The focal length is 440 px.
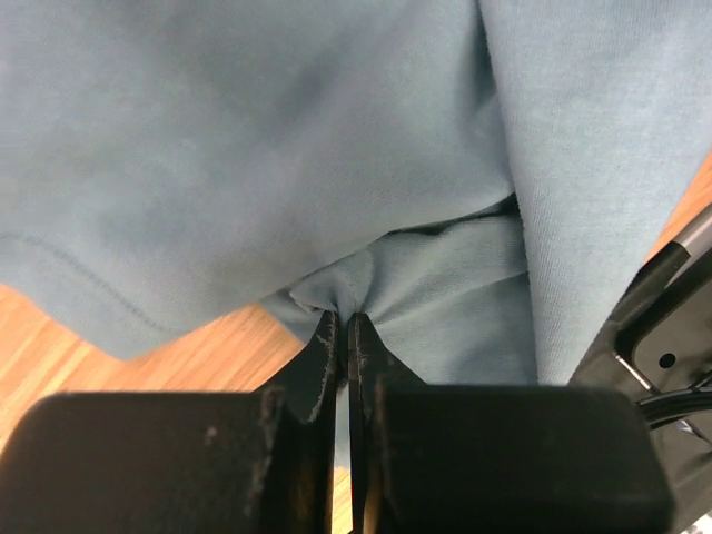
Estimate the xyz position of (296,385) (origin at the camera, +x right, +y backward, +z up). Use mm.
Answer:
(-12, -84, -22)

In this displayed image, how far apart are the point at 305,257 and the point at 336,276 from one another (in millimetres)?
12

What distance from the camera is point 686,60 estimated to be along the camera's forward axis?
0.10 meters

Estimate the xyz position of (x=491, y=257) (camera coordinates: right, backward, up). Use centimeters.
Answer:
(4.4, -14.4, 0.4)

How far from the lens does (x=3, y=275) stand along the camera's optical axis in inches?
5.62

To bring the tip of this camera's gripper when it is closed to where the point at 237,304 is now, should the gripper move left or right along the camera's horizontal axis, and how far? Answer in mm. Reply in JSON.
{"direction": "left", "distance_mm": 38}

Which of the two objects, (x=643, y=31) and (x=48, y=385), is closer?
(x=643, y=31)

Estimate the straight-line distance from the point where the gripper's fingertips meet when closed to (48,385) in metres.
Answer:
0.11

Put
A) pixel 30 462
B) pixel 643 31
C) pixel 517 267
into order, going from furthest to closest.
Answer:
pixel 517 267
pixel 643 31
pixel 30 462

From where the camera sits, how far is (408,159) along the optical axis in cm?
12.9

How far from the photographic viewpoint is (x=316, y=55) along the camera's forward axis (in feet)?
0.42

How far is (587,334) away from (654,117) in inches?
2.35

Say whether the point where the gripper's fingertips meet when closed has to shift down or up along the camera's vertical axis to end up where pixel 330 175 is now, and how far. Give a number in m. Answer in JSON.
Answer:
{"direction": "up", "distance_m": 0.047}

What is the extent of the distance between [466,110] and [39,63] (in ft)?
0.40

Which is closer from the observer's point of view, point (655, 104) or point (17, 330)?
point (655, 104)

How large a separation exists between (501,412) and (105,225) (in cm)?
14.2

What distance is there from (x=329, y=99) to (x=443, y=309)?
0.08 m

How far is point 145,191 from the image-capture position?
0.14 m

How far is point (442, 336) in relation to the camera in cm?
15.7

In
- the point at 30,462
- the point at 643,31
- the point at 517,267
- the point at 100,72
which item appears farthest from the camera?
the point at 517,267

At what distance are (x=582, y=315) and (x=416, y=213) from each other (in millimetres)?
56

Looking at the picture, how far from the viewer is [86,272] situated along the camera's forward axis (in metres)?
0.14

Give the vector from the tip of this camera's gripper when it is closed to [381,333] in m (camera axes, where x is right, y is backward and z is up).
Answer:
(0.012, -0.005, -0.004)

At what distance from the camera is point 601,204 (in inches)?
4.39

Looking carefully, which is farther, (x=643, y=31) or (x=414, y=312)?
(x=414, y=312)

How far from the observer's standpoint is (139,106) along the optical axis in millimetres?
127

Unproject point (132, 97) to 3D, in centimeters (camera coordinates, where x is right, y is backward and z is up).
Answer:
(-6.5, -12.6, 5.0)
